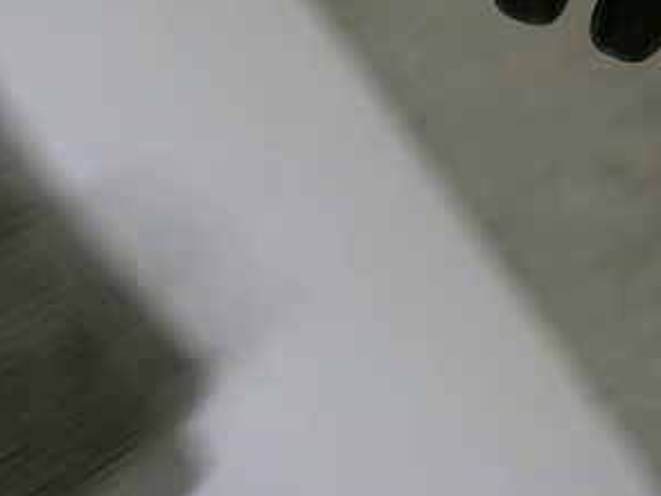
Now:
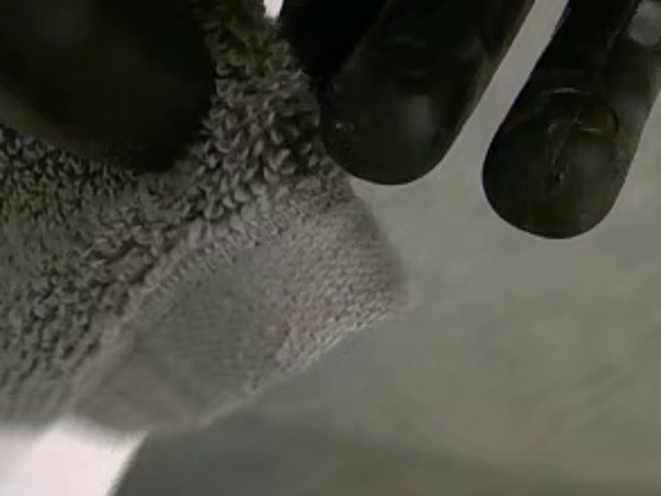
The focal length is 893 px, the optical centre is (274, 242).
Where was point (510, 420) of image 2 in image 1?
out of view
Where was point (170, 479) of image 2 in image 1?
out of view
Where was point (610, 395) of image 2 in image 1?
out of view
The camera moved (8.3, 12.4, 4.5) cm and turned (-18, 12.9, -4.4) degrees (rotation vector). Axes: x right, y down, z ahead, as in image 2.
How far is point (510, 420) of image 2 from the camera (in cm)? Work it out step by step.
In image 1: out of view, so can't triangulate
Depth by eye ≈ 81.5 cm
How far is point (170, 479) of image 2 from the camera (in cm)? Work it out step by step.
In image 1: out of view, so can't triangulate
Depth by eye ≈ 98.7 cm
